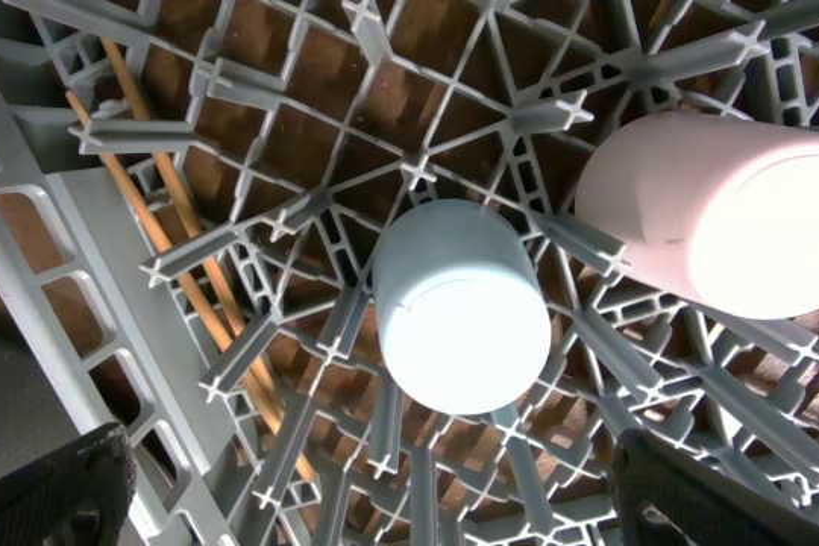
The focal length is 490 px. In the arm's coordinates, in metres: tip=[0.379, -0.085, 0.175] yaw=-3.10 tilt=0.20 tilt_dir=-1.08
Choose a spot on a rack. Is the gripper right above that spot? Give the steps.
Rack: at (112, 334)
Where the gripper would land: (385, 319)
Error right in the image ≈ -0.128 m
Error up in the image ≈ -0.027 m
Image right, in the arm's axes = (cos(yaw), sin(yaw)) = (cos(-3.10), sin(-3.10)) = (-0.999, -0.042)
Image up, in the arm's axes = (-sin(yaw), cos(yaw)) = (0.042, -0.999)
Move = error right × image right + error up × image up = -0.128 × (-0.999, -0.042) + (-0.027) × (0.042, -0.999) = (0.127, 0.032) m
Target = tip + move = (0.379, -0.085) + (0.127, 0.032) = (0.506, -0.053) m
Distance to move = √(0.127² + 0.032²) = 0.131 m
Lined up (within 0.02 m)? 0.131 ≥ 0.02, so no
